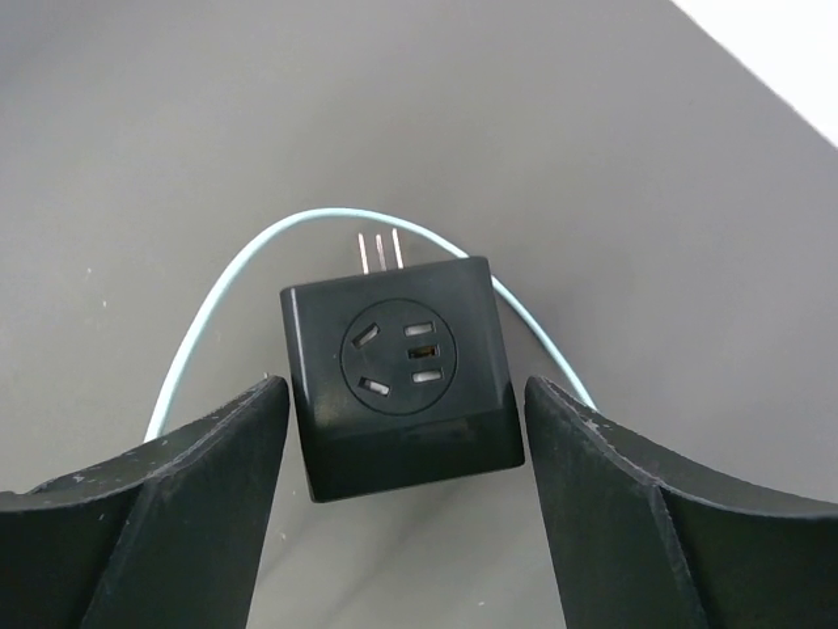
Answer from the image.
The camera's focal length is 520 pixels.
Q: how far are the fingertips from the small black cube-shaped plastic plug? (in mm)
roughly 14 mm
